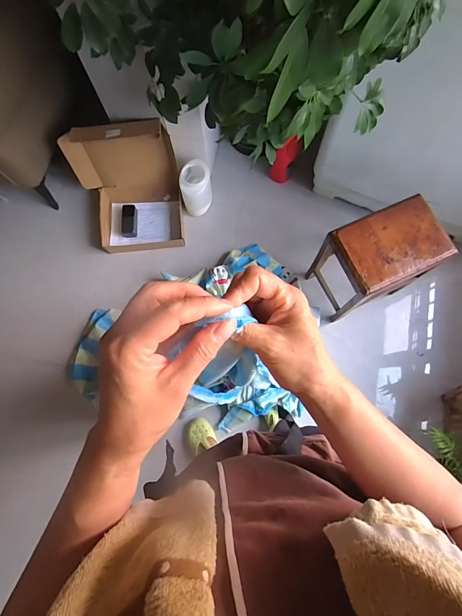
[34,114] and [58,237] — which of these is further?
[58,237]

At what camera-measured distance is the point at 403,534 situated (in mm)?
184

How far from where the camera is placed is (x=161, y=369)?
223mm

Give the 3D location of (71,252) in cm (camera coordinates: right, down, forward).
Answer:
(-70.7, -24.9, 152.3)

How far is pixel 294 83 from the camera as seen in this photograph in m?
0.342

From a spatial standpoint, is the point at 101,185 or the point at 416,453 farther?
the point at 101,185

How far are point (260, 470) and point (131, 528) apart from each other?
0.413ft

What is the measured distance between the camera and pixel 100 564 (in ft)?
0.712

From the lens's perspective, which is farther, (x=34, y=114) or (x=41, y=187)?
(x=41, y=187)

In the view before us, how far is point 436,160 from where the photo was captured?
1.163m

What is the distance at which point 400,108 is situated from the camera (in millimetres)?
1089

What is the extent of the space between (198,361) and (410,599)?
16.3cm

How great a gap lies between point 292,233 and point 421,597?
1336 mm

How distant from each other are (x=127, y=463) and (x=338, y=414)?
166 millimetres

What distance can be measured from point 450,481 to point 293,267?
1.106 m

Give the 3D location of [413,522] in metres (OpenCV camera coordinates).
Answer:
(0.114, 0.134, 0.204)

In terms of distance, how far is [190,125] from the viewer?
1.188 m

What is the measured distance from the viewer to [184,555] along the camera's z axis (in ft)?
0.647

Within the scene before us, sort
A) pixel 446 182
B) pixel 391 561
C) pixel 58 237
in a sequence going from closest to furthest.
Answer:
1. pixel 391 561
2. pixel 446 182
3. pixel 58 237

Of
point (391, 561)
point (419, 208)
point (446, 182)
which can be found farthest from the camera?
point (446, 182)

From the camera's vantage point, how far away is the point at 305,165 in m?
1.329

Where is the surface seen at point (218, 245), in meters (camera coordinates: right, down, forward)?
(-0.049, -0.265, 1.410)

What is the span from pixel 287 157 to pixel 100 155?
27.61 inches
